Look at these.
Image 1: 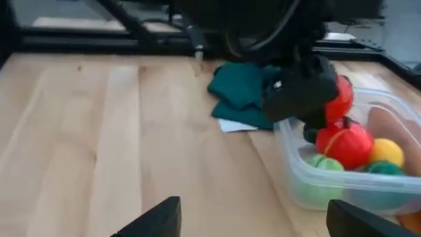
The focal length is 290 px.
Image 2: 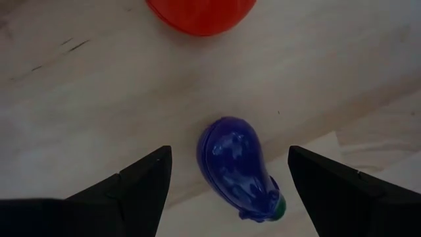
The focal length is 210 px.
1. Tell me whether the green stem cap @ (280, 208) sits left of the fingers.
No
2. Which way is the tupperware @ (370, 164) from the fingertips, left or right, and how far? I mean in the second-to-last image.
Right by 5.7 inches
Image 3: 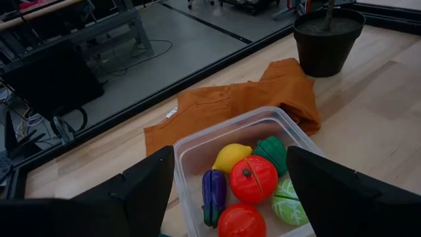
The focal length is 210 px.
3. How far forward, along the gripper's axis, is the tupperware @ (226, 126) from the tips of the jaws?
7.4 inches
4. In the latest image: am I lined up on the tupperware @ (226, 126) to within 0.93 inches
No
